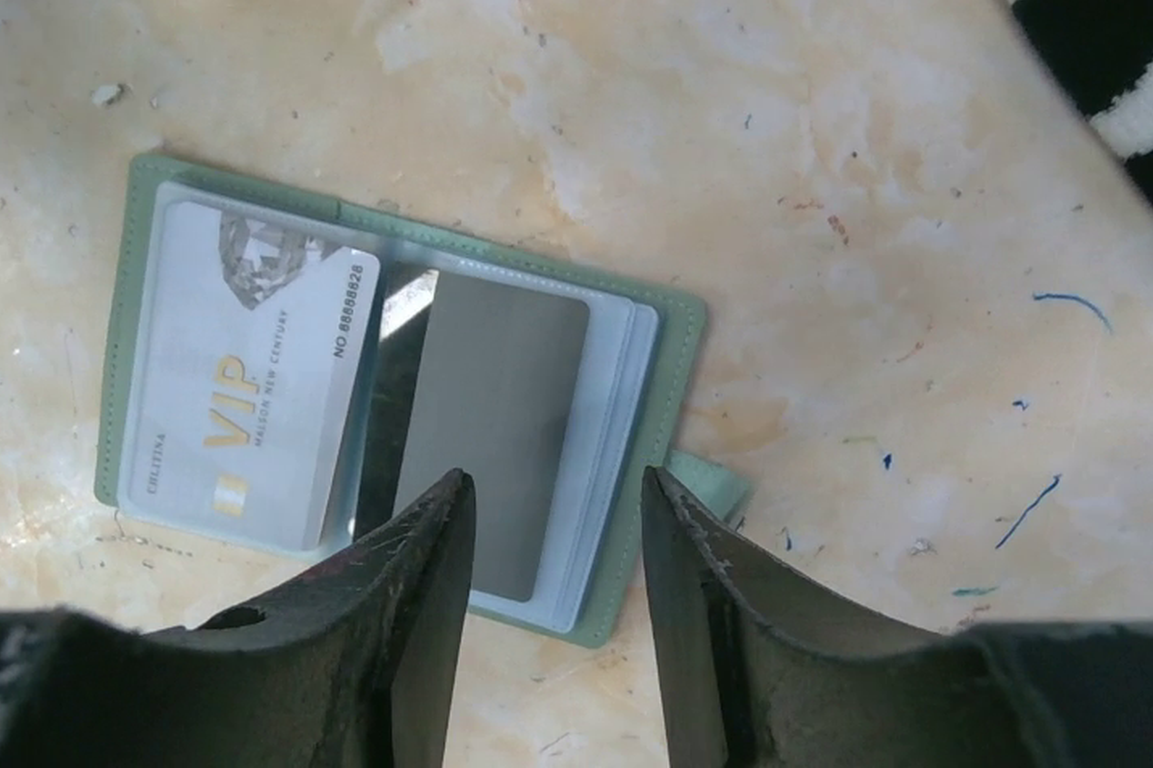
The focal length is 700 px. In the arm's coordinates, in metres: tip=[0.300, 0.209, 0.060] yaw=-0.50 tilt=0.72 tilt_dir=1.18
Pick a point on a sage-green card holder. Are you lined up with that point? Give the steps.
Sage-green card holder: pixel (453, 263)
Going straight down, the gripper lands at: (572, 444)
Gap right in the picture ≈ -0.031 m
Gap up in the picture ≈ 0.047 m
Picture right, in the arm's axes = (cos(yaw), sin(yaw)) = (cos(-0.50), sin(-0.50)) = (0.878, -0.479)
Picture up, in the arm's axes = (-sin(yaw), cos(yaw)) = (0.479, 0.878)
Move = gap right × picture right + gap up × picture up = -0.031 × (0.878, -0.479) + 0.047 × (0.479, 0.878) = (-0.005, 0.056) m
New position = tip + move = (0.300, 0.209) + (-0.005, 0.056) = (0.295, 0.265) m
Length of the move = √((-0.005)² + 0.056²) = 0.056 m
Lined up (within 0.02 m)? 0.056 ≥ 0.02, so no
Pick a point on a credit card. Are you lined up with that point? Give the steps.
Credit card: pixel (260, 291)
Going straight down, the gripper lands at: (572, 444)
Gap right in the picture ≈ -0.081 m
Gap up in the picture ≈ 0.040 m
Picture right, in the arm's axes = (cos(yaw), sin(yaw)) = (cos(-0.50), sin(-0.50)) = (0.878, -0.479)
Picture up, in the arm's axes = (-sin(yaw), cos(yaw)) = (0.479, 0.878)
Move = gap right × picture right + gap up × picture up = -0.081 × (0.878, -0.479) + 0.040 × (0.479, 0.878) = (-0.052, 0.074) m
New position = tip + move = (0.300, 0.209) + (-0.052, 0.074) = (0.248, 0.283) m
Length of the move = √((-0.052)² + 0.074²) = 0.090 m
Lined up (within 0.02 m)? 0.090 ≥ 0.02, so no
